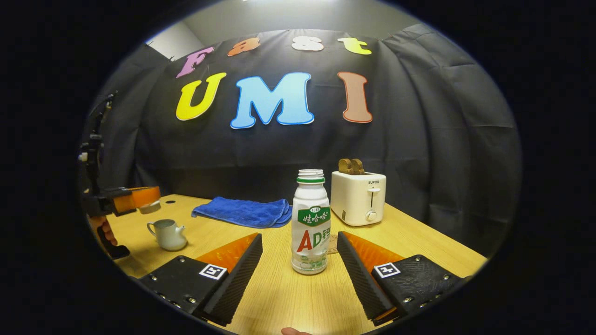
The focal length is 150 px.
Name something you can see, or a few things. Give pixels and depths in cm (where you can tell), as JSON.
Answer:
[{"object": "lid", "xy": [149, 207]}, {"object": "white water bottle", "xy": [310, 223]}, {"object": "folded blue towel", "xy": [242, 211], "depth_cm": 43.9}, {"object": "wooden table", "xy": [419, 242]}, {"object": "small white teapot", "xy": [167, 234]}, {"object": "white toaster", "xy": [358, 197], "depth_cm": 36.4}]

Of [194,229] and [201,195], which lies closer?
[194,229]

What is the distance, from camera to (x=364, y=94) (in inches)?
23.20

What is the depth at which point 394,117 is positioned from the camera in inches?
22.80

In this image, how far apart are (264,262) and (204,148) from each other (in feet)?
1.980

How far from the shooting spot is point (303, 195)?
18.7 centimetres

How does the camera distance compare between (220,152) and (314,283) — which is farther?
(220,152)

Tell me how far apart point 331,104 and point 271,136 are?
0.305m

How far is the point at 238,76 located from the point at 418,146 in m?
0.984

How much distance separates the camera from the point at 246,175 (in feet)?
1.966

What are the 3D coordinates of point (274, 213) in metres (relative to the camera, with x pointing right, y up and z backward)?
(-0.080, -0.158, -0.458)

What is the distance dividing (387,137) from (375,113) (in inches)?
5.46

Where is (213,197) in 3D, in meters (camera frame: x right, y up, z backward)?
(-0.414, -0.150, -0.624)

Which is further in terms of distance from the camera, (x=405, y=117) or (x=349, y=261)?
(x=405, y=117)

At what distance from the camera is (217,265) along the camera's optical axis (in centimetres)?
7.2

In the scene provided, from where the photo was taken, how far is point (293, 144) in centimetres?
58.5

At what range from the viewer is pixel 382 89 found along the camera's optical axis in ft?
1.913

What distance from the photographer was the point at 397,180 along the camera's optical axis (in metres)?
0.587
